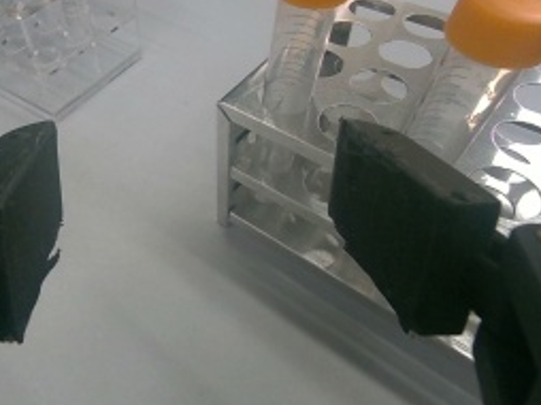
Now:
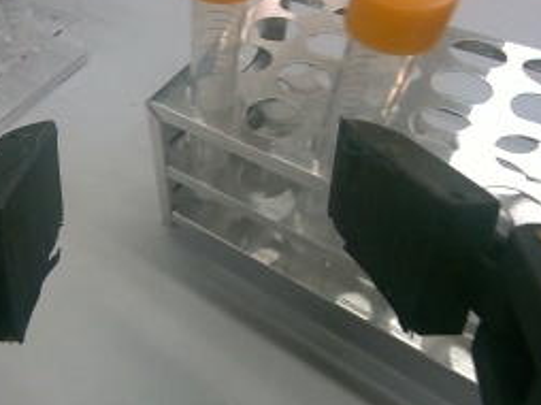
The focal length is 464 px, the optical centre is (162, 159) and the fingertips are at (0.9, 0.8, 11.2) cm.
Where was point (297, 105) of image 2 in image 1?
[371, 112]
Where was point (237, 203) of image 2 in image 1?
[296, 205]
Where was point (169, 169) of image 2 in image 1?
[231, 169]
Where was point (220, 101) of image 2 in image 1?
[294, 105]
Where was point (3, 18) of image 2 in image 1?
[61, 12]
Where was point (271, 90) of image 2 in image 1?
[343, 96]
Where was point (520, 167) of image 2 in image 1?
out of view
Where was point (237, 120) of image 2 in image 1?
[309, 124]
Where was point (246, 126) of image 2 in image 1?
[319, 131]
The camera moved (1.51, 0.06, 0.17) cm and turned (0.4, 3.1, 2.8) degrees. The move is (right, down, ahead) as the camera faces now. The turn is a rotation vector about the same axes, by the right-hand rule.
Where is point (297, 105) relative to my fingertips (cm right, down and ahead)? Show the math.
Match in image 1: (371, 112)
Lens distortion: small
Without the rotation = (371, 112) rotated by (-0.4, -3.1, -2.8) degrees = (339, 107)
Disparity in x = 339 - 297 = 42 px
Pixels from centre = 339 - 162 = 177 px
Depth = (focal length * move right - pixels from centre * move ahead) / disparity = (464 * 1.51 - 177 * 0.17) / 42 = (700.64 - 30.09) / 42 = 670.55 / 42 = 16.0 cm
Right of the camera = (x - centre x) * depth / focal length = (297 - 162) * 16.0 / 464 = 4.7 cm
Down from the camera = (y - centre y) * depth / focal length = (105 - 159) * 16.0 / 464 = -1.9 cm
Offset = (right, down, depth) - fingertips = (4.7, -1.9, 16.0) - (0.9, 0.8, 11.2) = (3.8, -2.7, 4.8) cm
Between the fingers? no
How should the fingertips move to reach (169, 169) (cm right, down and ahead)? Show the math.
Match in image 1: (231, 169)
Lens distortion: small
Without the rotation = (231, 169) rotated by (-0.4, -3.1, -2.8) degrees = (206, 169)
Disparity in x = 206 - 169 = 37 px
Pixels from centre = 206 - 162 = 44 px
Depth = (focal length * move right - pixels from centre * move ahead) / disparity = (464 * 1.51 - 44 * 0.17) / 37 = (700.64 - 7.48) / 37 = 693.16 / 37 = 18.7 cm
Right of the camera = (x - centre x) * depth / focal length = (169 - 162) * 18.7 / 464 = 0.3 cm
Down from the camera = (y - centre y) * depth / focal length = (169 - 159) * 18.7 / 464 = 0.4 cm
Offset = (right, down, depth) - fingertips = (0.3, 0.4, 18.7) - (0.9, 0.8, 11.2) = (-0.6, -0.4, 7.5) cm
Between the fingers? no
